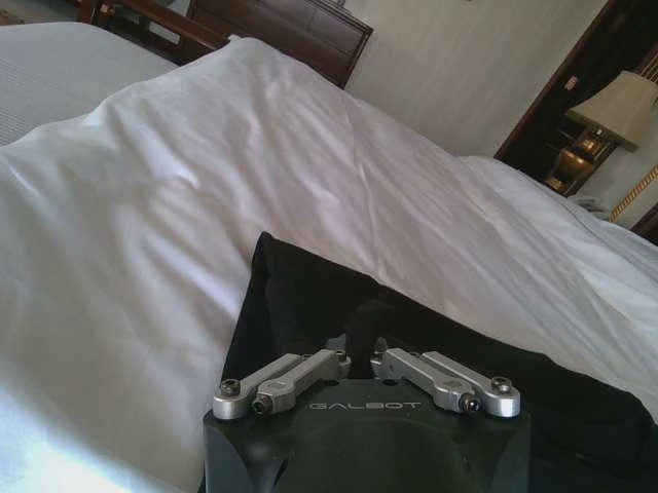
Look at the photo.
Looking through the camera, the point at <578, 211> is about 4.5 feet away.
The point at <612, 244> appears at a camera distance of 3.7 feet.
Given the point at <561, 230> and the point at <296, 58>, the farther one from the lens is the point at <296, 58>.
The range from the camera to the point at <186, 416> is 0.7 feet.
The point at <542, 32> has a depth from the camera of 10.5 feet.
The vector from the point at <542, 32> to the point at <561, 230> has a length of 9.3 feet.
From the viewpoint of this photo, the point at <629, 217> is 7.2 feet away.
